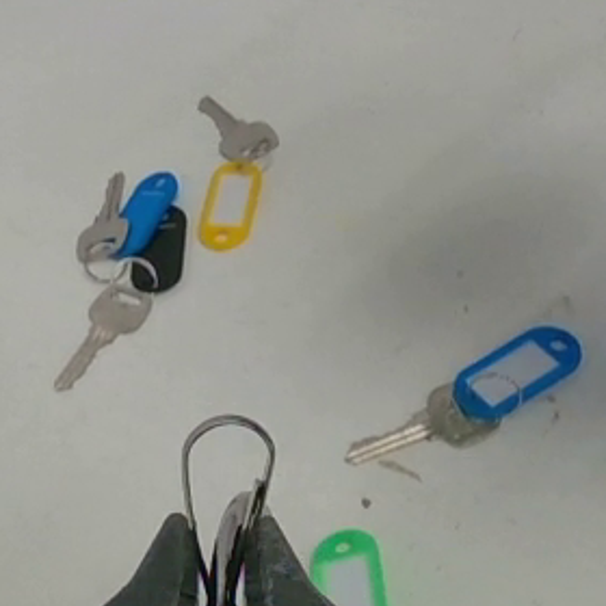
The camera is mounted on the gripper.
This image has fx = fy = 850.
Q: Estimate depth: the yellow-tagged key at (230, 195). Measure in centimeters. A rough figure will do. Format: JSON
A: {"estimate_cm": 36}
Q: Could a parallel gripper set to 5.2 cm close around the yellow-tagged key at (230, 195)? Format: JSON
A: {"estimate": true}
